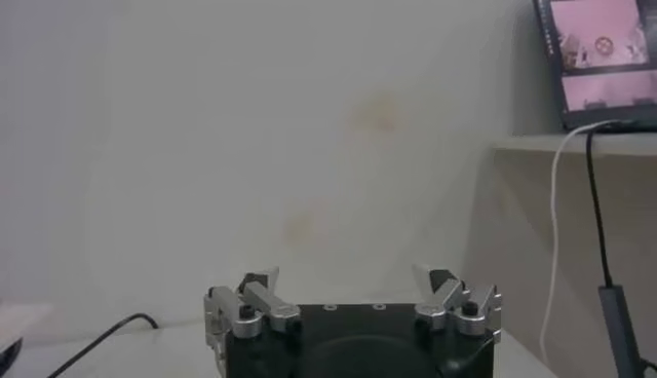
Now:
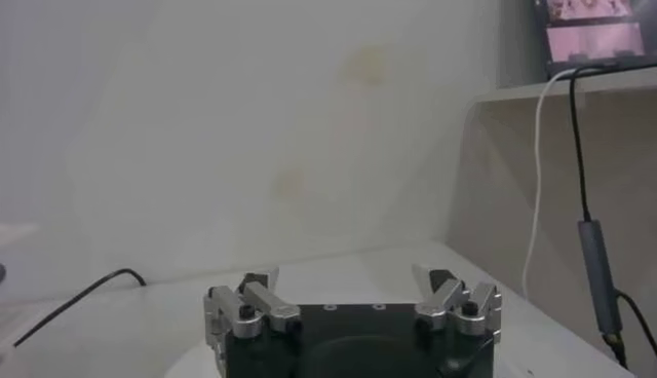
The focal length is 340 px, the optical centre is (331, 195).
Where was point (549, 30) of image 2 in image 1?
[565, 79]
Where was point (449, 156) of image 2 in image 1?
[463, 201]
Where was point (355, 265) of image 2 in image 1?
hidden
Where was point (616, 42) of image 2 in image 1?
[634, 90]
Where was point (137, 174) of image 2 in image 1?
[155, 219]
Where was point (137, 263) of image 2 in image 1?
[151, 306]
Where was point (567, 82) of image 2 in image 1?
[583, 140]
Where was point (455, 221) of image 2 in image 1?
[470, 267]
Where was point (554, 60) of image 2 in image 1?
[570, 109]
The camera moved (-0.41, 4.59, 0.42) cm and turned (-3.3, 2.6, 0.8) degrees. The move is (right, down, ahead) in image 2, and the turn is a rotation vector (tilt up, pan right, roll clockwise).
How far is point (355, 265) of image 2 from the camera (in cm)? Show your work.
Same point in image 1: hidden, so can't triangulate
Estimated depth: about 58.0 cm
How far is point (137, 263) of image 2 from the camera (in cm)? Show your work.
Same point in image 1: (151, 306)
Lens distortion: small
Without the rotation = (151, 306) rotated by (3.3, -2.6, -0.8) degrees = (136, 290)
Disparity in y = 290 - 263 = 27 px
Pixels from centre = 290 - 195 = 95 px
Depth = (focal length * move down - pixels from centre * move ahead) / disparity = (340 * 4.59 - 95 * 0.42) / 27 = (1560.6 - 39.9) / 27 = 1520.7 / 27 = 56.3 cm
